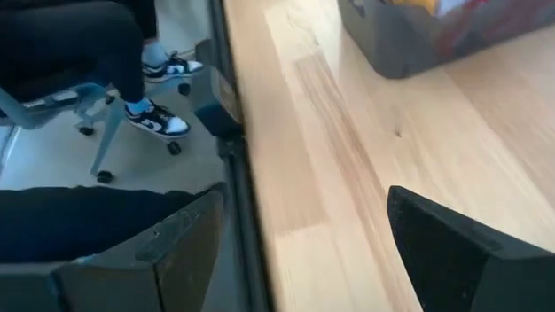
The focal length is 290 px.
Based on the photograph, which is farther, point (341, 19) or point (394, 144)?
point (341, 19)

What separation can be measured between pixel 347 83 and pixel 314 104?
0.124 feet

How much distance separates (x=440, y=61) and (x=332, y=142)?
0.418 ft

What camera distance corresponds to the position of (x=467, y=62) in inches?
9.92

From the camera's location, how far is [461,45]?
25.7 centimetres

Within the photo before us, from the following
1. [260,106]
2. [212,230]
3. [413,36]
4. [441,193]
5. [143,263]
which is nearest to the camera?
[143,263]

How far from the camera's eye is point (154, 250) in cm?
6.3

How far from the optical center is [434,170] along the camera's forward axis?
0.668 ft

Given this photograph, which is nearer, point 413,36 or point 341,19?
point 413,36

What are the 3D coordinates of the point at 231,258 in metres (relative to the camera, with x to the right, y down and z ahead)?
(-0.032, 0.072, 0.203)

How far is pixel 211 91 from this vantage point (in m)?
0.24

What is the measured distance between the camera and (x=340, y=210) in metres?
0.21

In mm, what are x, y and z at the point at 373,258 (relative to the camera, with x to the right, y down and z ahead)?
(61, 65, 184)

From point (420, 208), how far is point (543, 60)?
246 millimetres

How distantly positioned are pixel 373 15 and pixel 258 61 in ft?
0.45

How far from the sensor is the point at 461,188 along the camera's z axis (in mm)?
192

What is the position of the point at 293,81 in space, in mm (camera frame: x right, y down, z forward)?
(16, -76, 297)

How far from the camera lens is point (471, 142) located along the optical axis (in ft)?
0.68

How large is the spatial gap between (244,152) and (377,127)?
4.53 inches

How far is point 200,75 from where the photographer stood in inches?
9.96

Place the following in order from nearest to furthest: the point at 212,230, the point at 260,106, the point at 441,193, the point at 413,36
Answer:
the point at 212,230, the point at 441,193, the point at 413,36, the point at 260,106

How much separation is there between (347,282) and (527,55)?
0.24m

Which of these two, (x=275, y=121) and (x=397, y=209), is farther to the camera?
(x=275, y=121)
